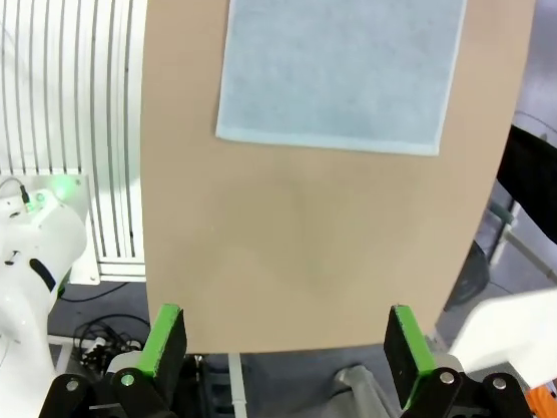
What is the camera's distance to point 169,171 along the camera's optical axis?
47.4cm

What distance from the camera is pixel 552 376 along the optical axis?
1160 millimetres

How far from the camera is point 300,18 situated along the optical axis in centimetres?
41.3

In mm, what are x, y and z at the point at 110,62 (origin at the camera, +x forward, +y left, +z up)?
(511, 270, 237)

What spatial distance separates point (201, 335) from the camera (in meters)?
0.62

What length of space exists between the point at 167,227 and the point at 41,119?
1.012 feet

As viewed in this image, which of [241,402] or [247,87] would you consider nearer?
[247,87]

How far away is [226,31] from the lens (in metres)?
0.41

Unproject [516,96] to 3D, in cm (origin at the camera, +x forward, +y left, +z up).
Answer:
(51.5, -41.2, 19.7)

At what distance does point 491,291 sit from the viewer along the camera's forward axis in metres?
2.05

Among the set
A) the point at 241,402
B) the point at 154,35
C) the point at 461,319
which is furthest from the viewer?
the point at 461,319

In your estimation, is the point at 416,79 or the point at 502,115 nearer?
the point at 416,79

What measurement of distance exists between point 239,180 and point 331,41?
0.737ft

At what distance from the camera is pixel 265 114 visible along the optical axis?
46.3cm

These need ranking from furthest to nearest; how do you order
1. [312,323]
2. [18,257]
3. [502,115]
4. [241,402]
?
[241,402], [312,323], [502,115], [18,257]

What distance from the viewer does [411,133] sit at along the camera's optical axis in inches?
20.17

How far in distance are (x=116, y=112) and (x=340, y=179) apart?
37.9 centimetres

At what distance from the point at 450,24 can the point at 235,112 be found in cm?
33.9

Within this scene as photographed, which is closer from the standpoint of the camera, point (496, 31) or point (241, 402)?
point (496, 31)

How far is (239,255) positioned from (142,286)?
1253 mm

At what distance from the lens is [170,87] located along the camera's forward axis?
1.393 feet

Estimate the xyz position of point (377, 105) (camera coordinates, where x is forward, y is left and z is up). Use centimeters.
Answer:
(48.3, -13.8, 14.5)

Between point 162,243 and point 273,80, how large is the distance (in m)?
0.28
